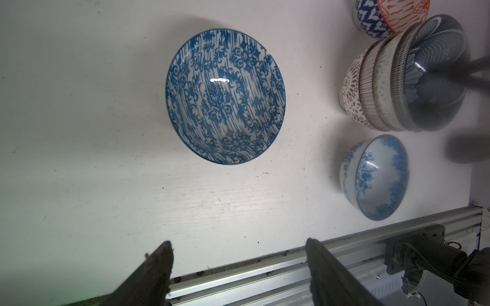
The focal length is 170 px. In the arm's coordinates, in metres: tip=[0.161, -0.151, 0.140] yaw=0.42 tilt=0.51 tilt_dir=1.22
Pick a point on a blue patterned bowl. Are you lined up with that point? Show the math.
Blue patterned bowl: pixel (225, 92)
Spot straight below the gripper: (204, 182)
Error right in the image ≈ 0.026 m
Error up in the image ≈ 0.103 m
Image right, in the arm's axes = (cos(yaw), sin(yaw)) = (cos(0.42), sin(0.42)) = (0.913, 0.408)
Image up, in the arm's axes = (-sin(yaw), cos(yaw)) = (-0.408, 0.913)
Move = error right * image right + error up * image up = 0.026 * (0.913, 0.408) + 0.103 * (-0.408, 0.913) = (-0.018, 0.105) m
New position = tip + move = (0.161, -0.151) + (-0.018, 0.105) = (0.143, -0.046) m
Distance to move = sqrt((-0.018)^2 + 0.105^2) = 0.107 m
Lined up (within 0.02 m)? 0.107 >= 0.02, so no
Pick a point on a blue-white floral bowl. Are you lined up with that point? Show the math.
Blue-white floral bowl: pixel (375, 164)
Spot straight below the gripper: (204, 182)
Error right in the image ≈ 0.286 m
Error up in the image ≈ 0.008 m
Image right, in the arm's axes = (cos(yaw), sin(yaw)) = (cos(0.42), sin(0.42)) = (0.913, 0.408)
Image up, in the arm's axes = (-sin(yaw), cos(yaw)) = (-0.408, 0.913)
Move = error right * image right + error up * image up = 0.286 * (0.913, 0.408) + 0.008 * (-0.408, 0.913) = (0.258, 0.124) m
New position = tip + move = (0.161, -0.151) + (0.258, 0.124) = (0.419, -0.027) m
Distance to move = sqrt(0.258^2 + 0.124^2) = 0.286 m
Lined up (within 0.02 m)? 0.286 >= 0.02, so no
